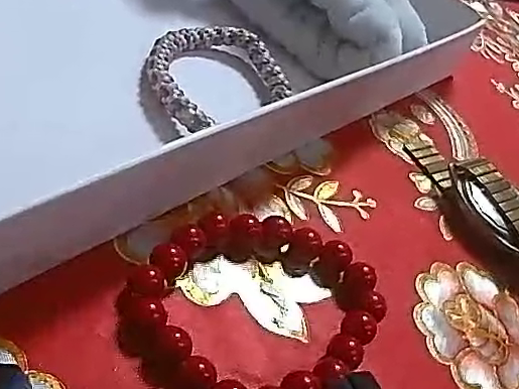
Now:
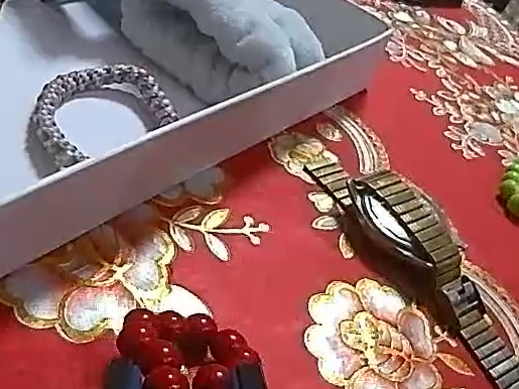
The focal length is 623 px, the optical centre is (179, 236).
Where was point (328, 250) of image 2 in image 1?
[430, 230]
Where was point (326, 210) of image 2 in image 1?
[425, 191]
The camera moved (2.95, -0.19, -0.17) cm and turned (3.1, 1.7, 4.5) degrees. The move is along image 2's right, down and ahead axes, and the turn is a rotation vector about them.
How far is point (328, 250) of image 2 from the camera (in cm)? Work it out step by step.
Match in image 1: (430, 230)
Lens distortion: too large to triangulate
Depth by eye ~ 20.3 cm
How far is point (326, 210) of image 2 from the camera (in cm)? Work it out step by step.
Match in image 1: (425, 191)
Lens distortion: too large to triangulate
Depth by eye ~ 21.8 cm
